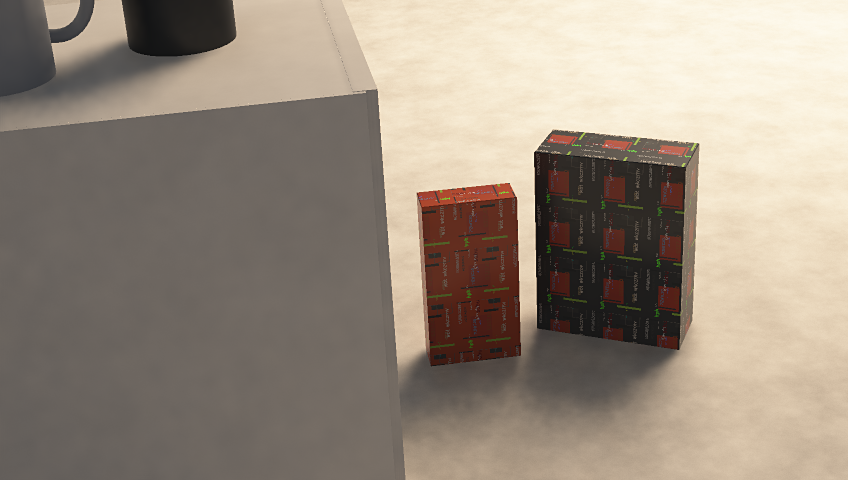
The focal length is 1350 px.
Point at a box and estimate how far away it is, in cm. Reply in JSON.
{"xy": [470, 273], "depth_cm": 138.3}
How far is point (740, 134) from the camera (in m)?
1.953
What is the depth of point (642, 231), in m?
1.384
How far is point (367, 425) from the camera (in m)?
1.004
